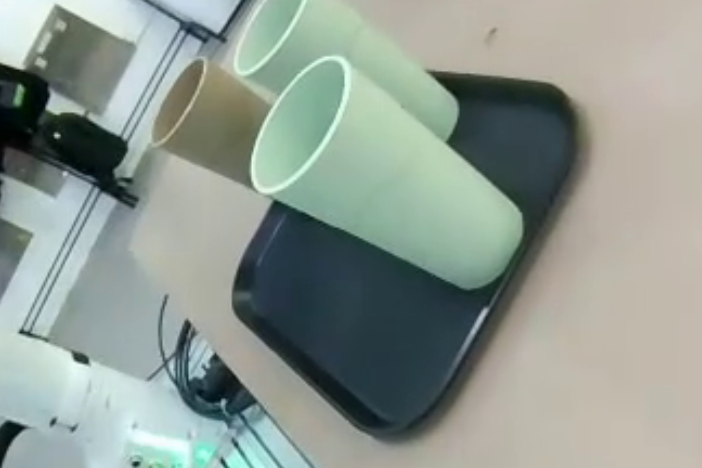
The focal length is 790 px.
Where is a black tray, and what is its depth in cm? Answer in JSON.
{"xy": [384, 336], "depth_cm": 55.3}
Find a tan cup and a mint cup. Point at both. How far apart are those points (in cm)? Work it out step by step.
Tan cup: pixel (211, 115), depth ≈ 60.1 cm
Mint cup: pixel (341, 154), depth ≈ 39.4 cm
Difference across the image ≈ 10.9 cm
Depth difference = 60.1 − 39.4 = 20.7 cm
Distance = √(difference across the image² + depth difference²) = √(10.9² + 20.7²) = 23.4 cm
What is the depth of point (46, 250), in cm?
433.7
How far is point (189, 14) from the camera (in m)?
4.021
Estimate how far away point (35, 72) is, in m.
3.992
